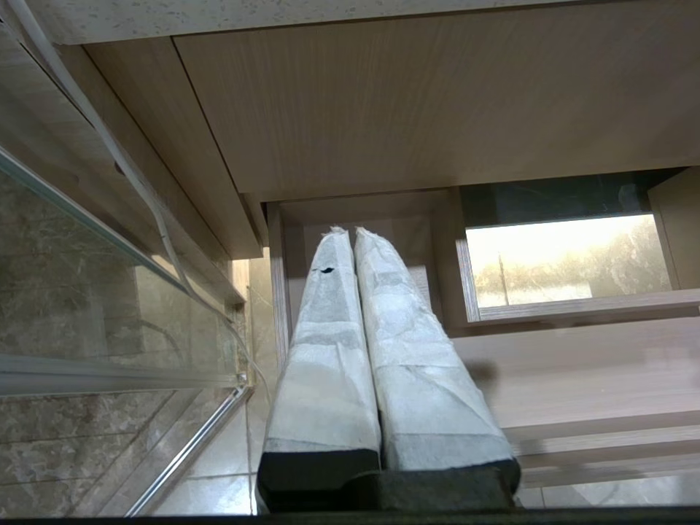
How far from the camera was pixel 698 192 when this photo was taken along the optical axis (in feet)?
2.509

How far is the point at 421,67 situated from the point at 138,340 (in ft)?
1.145

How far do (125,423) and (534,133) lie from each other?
2.941ft

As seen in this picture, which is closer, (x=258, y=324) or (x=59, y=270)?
(x=59, y=270)

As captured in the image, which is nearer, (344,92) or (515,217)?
(344,92)

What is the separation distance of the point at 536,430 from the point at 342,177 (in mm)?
493

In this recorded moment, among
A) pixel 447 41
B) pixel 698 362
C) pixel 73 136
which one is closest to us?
pixel 73 136

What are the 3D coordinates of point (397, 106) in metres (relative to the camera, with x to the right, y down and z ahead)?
(0.038, -0.132, 0.407)

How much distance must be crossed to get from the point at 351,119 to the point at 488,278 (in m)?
0.506

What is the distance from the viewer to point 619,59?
1.251ft

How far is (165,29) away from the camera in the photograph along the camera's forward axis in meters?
0.253

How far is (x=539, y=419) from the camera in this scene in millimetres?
756

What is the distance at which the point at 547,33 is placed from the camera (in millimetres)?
336

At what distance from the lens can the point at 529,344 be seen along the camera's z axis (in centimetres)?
78.1

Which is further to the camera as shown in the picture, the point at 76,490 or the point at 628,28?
the point at 76,490

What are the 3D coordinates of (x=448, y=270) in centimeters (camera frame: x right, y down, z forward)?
(14.4, 1.4, 73.2)

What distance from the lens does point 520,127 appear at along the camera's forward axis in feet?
1.575

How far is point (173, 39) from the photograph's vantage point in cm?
28.7

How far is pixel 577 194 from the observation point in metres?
0.895

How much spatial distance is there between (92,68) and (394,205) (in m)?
0.514

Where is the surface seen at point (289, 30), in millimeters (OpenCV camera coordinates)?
(-39, -146, 296)

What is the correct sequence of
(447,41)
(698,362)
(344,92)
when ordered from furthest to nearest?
1. (698,362)
2. (344,92)
3. (447,41)

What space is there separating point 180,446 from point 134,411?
0.400ft
